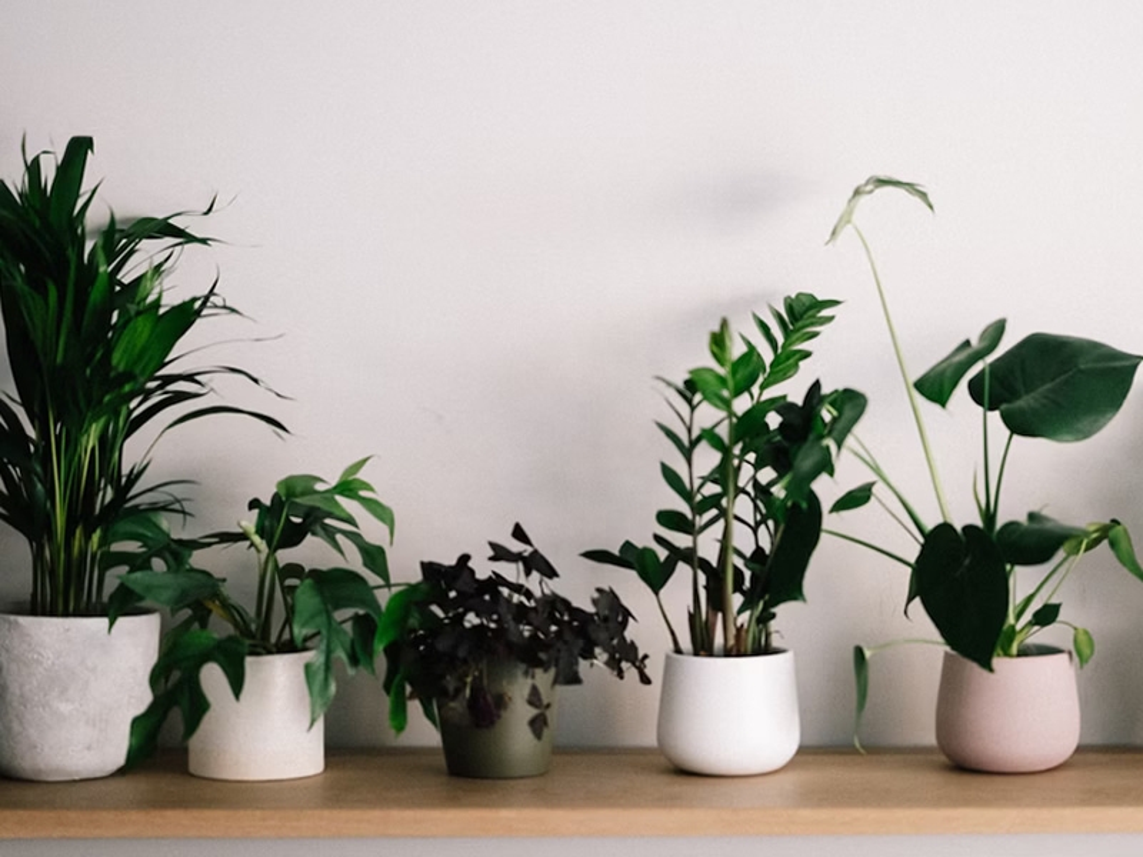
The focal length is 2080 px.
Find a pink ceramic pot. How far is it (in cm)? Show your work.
Location: (1009, 713)
Edges: (937, 719), (1079, 706)
Size in the image = sqrt((1079 - 937)^2 + (719 - 706)^2) = 143 px
Real size: about 14.1 cm
Distance = focal length * real size / size in the image = 2080 * 14.1 / 143 = 205.1 cm
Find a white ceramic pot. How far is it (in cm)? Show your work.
Location: (729, 713)
Edges: (659, 716), (797, 712)
Size in the image = sqrt((797 - 659)^2 + (716 - 712)^2) = 138 px
Real size: about 13.6 cm
Distance = focal length * real size / size in the image = 2080 * 13.6 / 138 = 205.0 cm
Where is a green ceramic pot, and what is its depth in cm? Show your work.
Location: (507, 729)
Edges: (450, 773), (555, 676)
Size in the image = sqrt((555 - 450)^2 + (773 - 676)^2) = 143 px
Real size: about 13.9 cm
Distance = focal length * real size / size in the image = 2080 * 13.9 / 143 = 202.2 cm
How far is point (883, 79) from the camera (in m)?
2.260
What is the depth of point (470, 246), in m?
2.249
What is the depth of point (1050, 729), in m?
2.060
